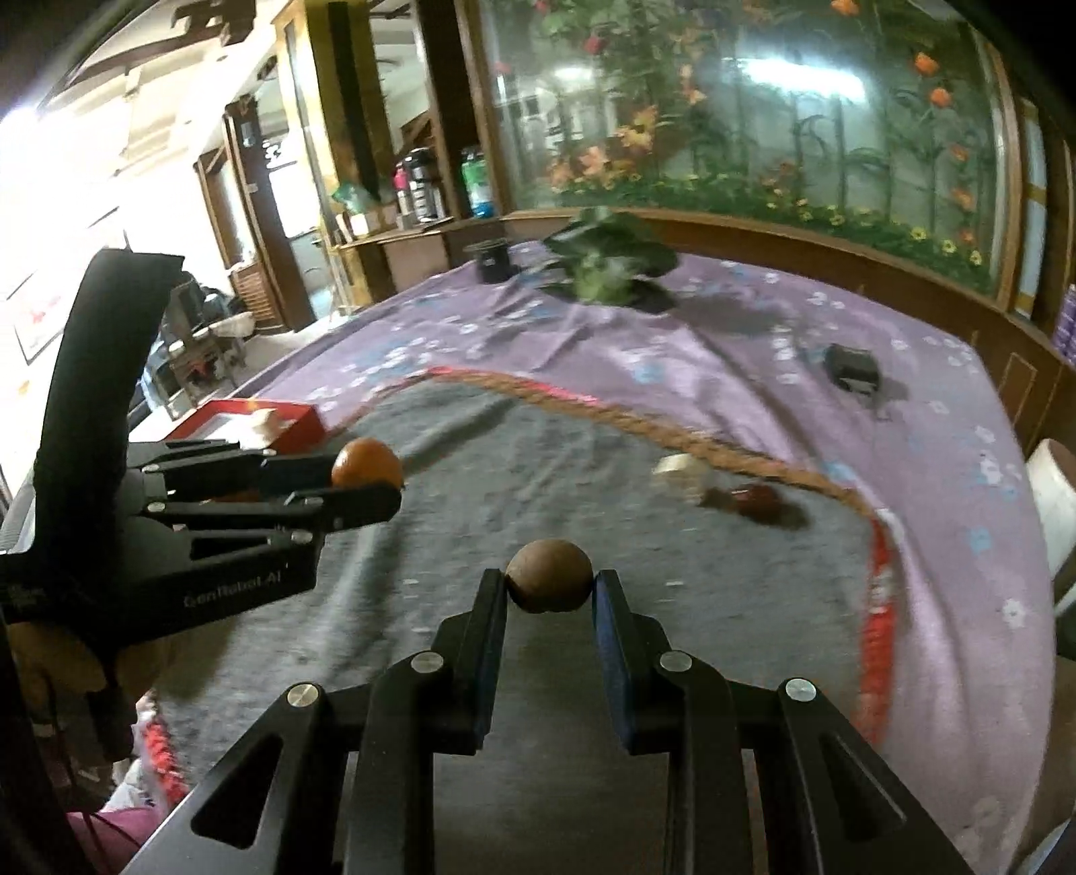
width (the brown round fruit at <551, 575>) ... 2.5cm
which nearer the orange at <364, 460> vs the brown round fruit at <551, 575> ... The brown round fruit
